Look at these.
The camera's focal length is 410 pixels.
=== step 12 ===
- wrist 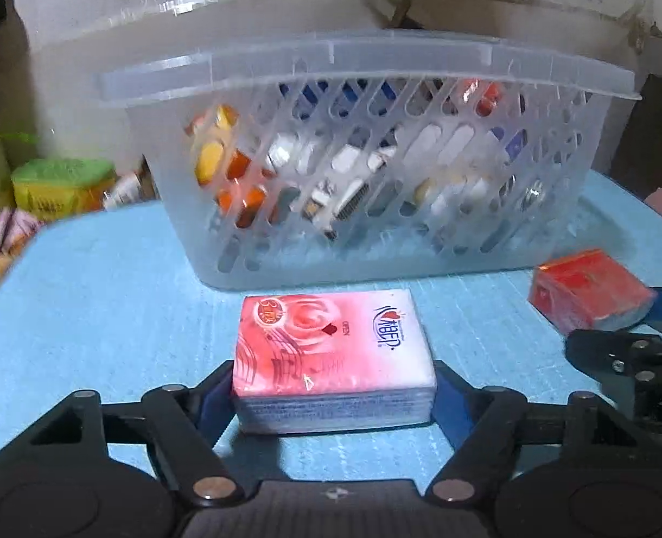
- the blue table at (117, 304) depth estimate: 8.7 inches.
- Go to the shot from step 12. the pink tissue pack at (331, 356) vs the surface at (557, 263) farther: The surface at (557, 263).
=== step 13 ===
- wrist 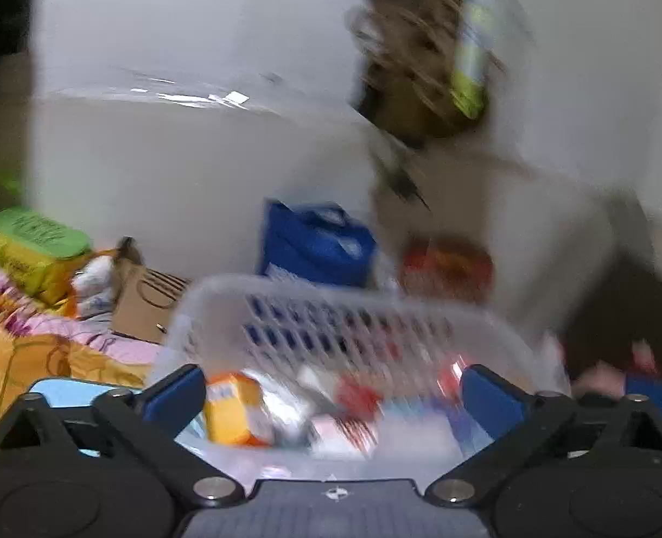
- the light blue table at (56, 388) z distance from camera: 12.3 inches.
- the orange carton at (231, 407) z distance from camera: 10.5 inches.
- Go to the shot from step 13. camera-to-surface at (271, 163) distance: 36.3 inches.
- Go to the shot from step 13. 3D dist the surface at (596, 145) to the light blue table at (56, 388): 53.8 inches.
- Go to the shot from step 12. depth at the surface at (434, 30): 33.0 inches.
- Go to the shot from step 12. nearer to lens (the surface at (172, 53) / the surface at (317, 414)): The surface at (317, 414).
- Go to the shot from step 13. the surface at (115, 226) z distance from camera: 36.4 inches.
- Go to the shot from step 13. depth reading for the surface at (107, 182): 34.5 inches.
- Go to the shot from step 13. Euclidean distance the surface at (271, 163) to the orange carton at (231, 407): 29.3 inches.
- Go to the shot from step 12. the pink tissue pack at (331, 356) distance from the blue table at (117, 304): 6.1 inches.
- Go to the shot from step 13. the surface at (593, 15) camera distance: 32.4 inches.
